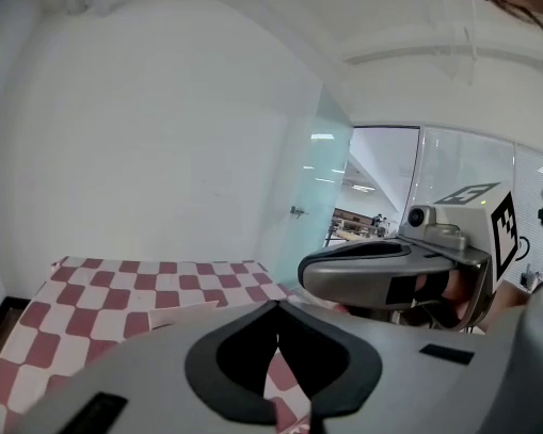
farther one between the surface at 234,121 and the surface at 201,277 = the surface at 234,121
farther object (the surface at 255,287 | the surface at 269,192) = the surface at 269,192
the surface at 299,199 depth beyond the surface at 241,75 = 66.0 cm
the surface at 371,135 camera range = 212.9 cm
